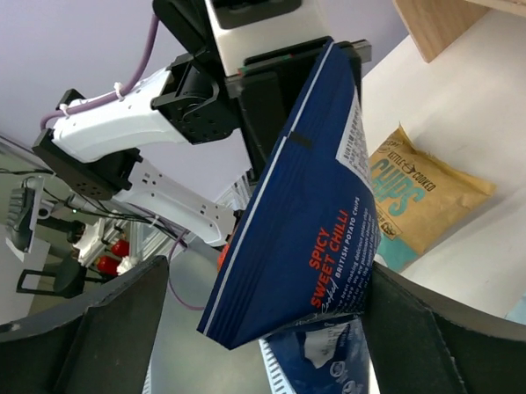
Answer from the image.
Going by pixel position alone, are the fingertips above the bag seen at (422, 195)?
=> no
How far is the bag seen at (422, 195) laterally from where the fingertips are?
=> right by 22.3cm
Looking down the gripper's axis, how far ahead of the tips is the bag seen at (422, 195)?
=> about 24.3cm
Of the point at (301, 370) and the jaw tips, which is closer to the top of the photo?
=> the jaw tips
